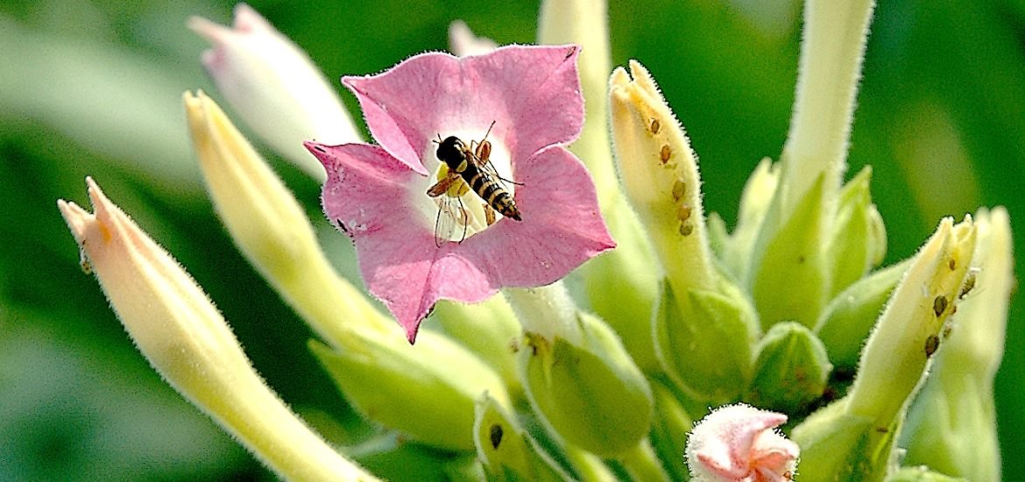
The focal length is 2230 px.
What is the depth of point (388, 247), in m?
0.17
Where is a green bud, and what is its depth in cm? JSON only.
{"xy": [911, 323], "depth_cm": 19.0}
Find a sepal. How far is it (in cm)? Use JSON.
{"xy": [412, 384], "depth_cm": 22.2}
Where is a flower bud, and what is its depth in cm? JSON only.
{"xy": [680, 243], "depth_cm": 20.4}
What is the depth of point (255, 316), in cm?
28.7
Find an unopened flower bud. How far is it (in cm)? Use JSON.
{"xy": [273, 227], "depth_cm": 22.2}
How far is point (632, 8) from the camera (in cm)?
29.7
